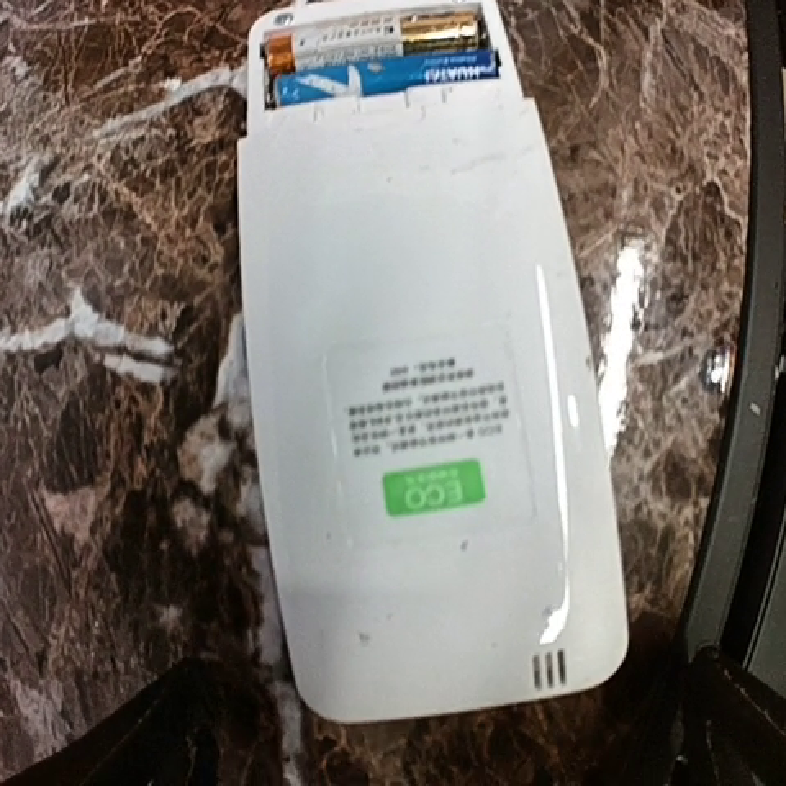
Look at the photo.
My hand camera: how far up or down to the gold battery at (x=457, y=31) from my aim, in cm? Answer: up: 11.4 centimetres
Does the TCP fall short of the blue battery at (x=383, y=74) after 3 centimetres along its heading? Answer: yes
How far ahead of your fingertips is the gold battery at (x=457, y=31), counting only the way the gripper faces, in cm? Answer: 5.3 centimetres
In the gripper's frame of reference, is the blue battery at (x=383, y=74) up or down from the jaws' axis, and how much, in cm? Answer: up: 10.4 centimetres
Which direction, left or right, aligns the end effector with the blue battery at (x=383, y=74)? Answer: left
